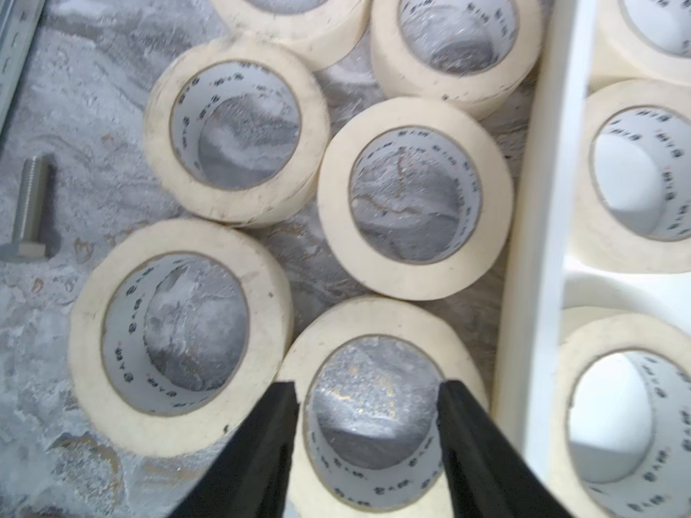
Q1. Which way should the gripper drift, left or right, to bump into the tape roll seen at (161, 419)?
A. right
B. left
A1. B. left

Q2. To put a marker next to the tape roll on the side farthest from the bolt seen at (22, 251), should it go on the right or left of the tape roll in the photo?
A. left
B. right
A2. B. right

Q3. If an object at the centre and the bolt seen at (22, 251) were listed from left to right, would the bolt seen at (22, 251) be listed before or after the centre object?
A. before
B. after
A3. A. before

